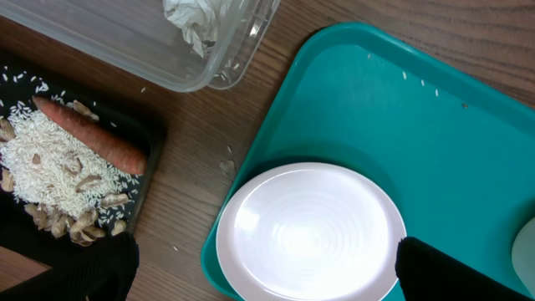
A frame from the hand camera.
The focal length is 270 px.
Measured sideways from the fingers, the position of the carrot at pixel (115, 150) is 5.6 in left.
Looking through the camera, the plate at pixel (311, 230) is about 11.3 in away.
The distance from the fingertips to the black tray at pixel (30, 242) is 13.7 in.
Taken left-right from the claw, the plate at pixel (311, 230) is located 1.8 in right.
Measured from the camera, the carrot is 9.9 in away.
